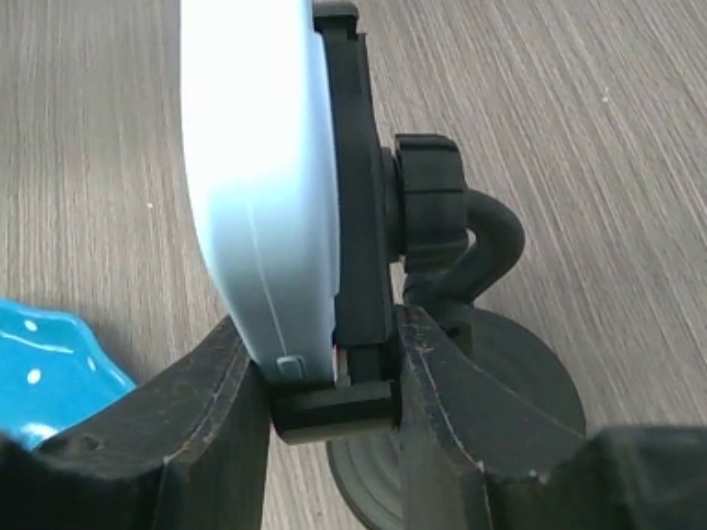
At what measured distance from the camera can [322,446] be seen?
0.331 m

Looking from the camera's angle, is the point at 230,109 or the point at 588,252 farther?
the point at 588,252

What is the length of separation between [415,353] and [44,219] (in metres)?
0.355

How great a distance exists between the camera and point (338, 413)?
0.388ft

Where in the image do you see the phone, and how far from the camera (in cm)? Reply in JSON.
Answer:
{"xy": [243, 70], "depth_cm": 6.5}

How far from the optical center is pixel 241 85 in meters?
0.064

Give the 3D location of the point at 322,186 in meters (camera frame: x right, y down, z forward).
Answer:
(-0.003, -0.008, 0.070)

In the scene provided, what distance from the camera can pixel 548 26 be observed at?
0.404 metres

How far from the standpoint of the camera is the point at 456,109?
392 millimetres

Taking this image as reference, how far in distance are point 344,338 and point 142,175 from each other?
1.057ft

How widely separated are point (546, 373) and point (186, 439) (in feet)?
0.853

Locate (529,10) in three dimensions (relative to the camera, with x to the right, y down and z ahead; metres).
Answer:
(0.102, -0.148, 0.411)

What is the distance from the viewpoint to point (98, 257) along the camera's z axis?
1.291 ft

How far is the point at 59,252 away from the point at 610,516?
404 millimetres

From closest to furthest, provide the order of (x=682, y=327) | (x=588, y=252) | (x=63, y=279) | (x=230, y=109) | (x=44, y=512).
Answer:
(x=44, y=512) → (x=230, y=109) → (x=682, y=327) → (x=588, y=252) → (x=63, y=279)

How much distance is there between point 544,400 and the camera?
0.308 m

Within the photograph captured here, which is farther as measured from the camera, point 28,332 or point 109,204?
point 109,204

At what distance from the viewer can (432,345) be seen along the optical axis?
0.376 ft
